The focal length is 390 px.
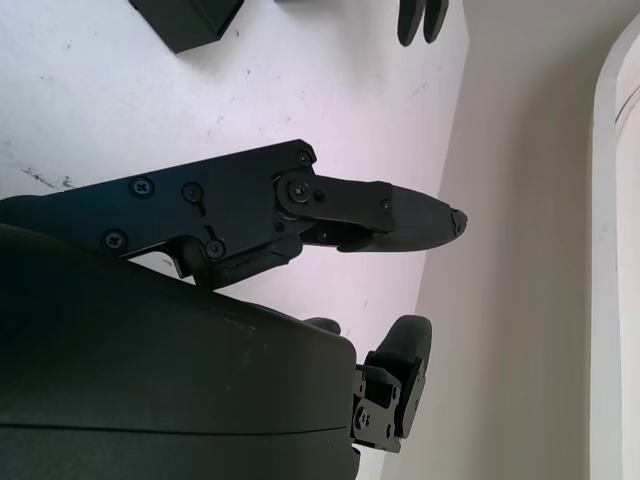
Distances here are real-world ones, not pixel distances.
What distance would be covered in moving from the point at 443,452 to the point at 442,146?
47.1cm

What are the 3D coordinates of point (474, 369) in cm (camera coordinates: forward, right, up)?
(56.2, 21.0, -18.5)

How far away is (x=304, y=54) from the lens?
34.1 cm

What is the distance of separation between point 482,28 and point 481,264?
19.44 inches

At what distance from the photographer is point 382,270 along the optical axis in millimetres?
503

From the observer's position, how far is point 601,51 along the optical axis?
67.0cm

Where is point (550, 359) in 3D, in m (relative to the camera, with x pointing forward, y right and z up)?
(0.530, 0.302, -0.161)

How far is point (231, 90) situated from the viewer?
0.28 metres

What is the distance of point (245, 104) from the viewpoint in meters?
0.29

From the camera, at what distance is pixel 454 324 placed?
23.45 inches

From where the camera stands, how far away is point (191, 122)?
0.820 feet

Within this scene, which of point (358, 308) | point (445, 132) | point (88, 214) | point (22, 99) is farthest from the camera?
point (445, 132)

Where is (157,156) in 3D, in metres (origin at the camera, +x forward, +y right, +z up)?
(0.232, -0.101, 0.050)

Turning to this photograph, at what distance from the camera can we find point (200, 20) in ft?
0.68

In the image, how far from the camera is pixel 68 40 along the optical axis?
0.626 feet

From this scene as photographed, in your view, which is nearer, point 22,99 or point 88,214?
point 88,214

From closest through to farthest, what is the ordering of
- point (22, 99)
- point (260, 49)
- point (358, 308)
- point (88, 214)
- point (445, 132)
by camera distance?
point (88, 214)
point (22, 99)
point (260, 49)
point (358, 308)
point (445, 132)

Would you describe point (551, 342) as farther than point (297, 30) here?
Yes

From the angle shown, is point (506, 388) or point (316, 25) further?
point (506, 388)

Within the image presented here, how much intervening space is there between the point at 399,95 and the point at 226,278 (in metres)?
0.49

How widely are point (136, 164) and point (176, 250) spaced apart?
0.550 ft

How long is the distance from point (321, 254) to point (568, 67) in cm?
60.9

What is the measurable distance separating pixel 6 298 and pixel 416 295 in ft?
1.97
